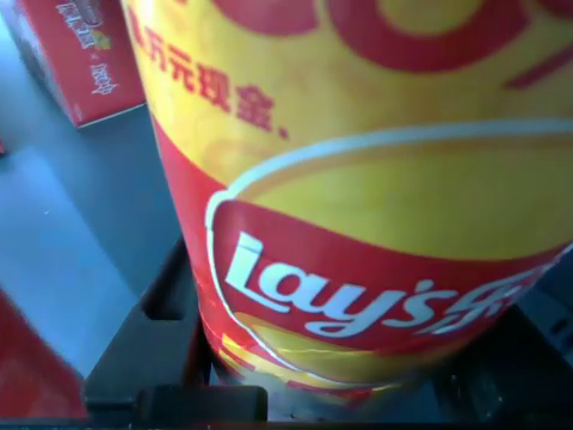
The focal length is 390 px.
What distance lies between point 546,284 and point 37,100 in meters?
0.548

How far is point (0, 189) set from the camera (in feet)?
1.190

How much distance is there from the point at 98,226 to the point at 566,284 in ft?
1.090

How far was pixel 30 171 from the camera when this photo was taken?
0.382 metres

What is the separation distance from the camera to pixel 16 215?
339 millimetres

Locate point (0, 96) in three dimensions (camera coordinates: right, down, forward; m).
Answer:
(-0.358, -0.149, 0.484)

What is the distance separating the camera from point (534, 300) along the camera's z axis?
0.697 feet

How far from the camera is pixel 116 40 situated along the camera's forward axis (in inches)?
14.89

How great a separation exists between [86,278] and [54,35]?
224 mm

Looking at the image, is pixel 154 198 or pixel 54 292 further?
pixel 154 198

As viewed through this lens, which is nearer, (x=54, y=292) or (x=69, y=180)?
(x=54, y=292)

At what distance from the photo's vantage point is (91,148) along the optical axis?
0.412 m

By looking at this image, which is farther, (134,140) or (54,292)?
(134,140)

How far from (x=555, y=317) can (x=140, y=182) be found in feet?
1.124

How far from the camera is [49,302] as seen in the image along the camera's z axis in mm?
279

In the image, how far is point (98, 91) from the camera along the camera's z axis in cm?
39.6

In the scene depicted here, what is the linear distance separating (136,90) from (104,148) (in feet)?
0.237

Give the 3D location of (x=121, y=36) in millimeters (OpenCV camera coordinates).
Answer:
(-161, -174, 378)

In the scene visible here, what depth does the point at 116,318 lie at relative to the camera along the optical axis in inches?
10.67

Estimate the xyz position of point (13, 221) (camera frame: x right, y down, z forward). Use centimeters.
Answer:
(-23.6, 0.6, 33.5)
